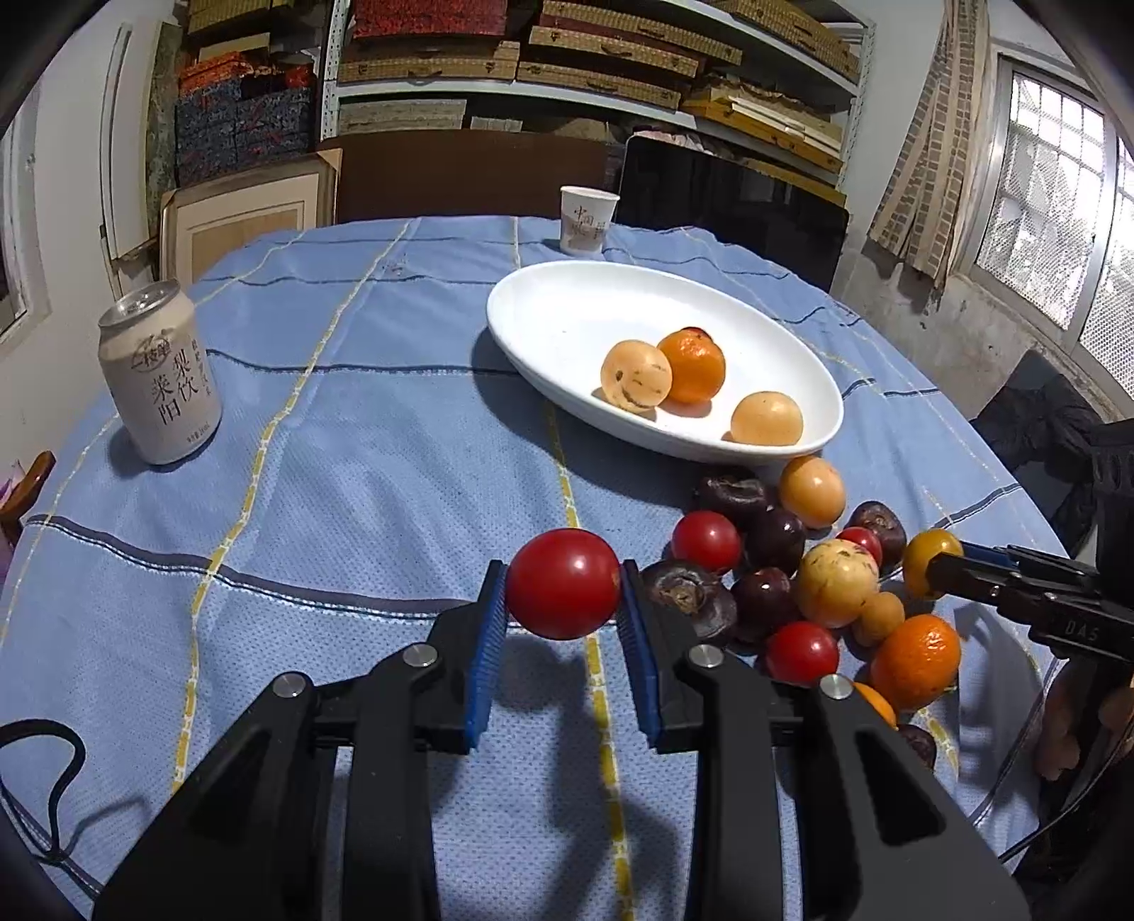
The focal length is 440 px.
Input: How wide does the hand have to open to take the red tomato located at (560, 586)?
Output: 0.030m.
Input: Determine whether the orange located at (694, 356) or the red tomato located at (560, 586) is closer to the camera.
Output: The red tomato.
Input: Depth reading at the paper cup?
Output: 0.447m.
